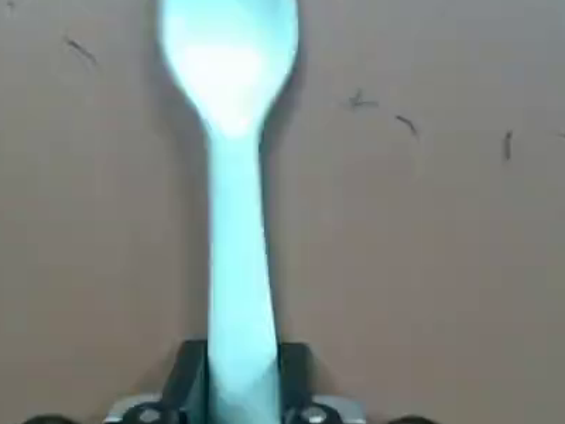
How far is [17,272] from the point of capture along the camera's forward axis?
151 mm

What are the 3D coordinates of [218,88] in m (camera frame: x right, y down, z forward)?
(-0.016, -0.030, 0.132)

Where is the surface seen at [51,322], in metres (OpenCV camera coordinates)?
(-0.065, 0.031, 0.154)

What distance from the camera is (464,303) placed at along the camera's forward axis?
153mm

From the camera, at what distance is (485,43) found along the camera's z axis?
0.14 metres

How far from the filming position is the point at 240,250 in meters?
0.14

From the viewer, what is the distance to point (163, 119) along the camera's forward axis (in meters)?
0.14

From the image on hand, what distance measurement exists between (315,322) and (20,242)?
84 mm

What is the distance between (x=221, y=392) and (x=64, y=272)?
5.5 centimetres

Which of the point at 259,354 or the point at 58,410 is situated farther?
the point at 58,410

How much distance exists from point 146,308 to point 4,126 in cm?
6.2

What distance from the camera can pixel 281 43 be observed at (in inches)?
5.18

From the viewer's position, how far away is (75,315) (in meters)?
0.15

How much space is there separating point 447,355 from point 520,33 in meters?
0.09

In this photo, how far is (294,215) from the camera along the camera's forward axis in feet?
0.49

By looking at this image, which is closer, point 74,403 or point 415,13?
point 415,13

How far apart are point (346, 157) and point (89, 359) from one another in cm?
9.2

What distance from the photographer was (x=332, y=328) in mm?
154

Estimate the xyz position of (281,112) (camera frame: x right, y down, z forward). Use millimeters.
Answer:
(0, -26, 143)

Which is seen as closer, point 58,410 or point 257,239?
point 257,239

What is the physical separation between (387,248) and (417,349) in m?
0.03
